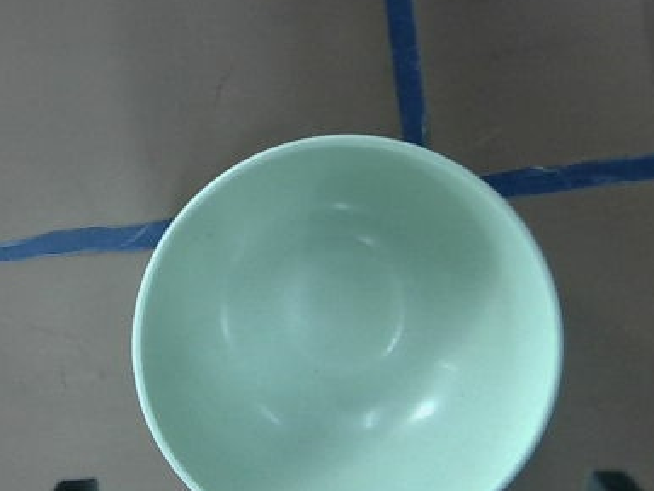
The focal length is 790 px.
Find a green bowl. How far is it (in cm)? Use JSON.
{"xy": [348, 324], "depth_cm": 29.6}
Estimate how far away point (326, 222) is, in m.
0.28
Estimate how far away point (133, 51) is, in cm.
28.8
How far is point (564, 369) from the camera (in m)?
0.31
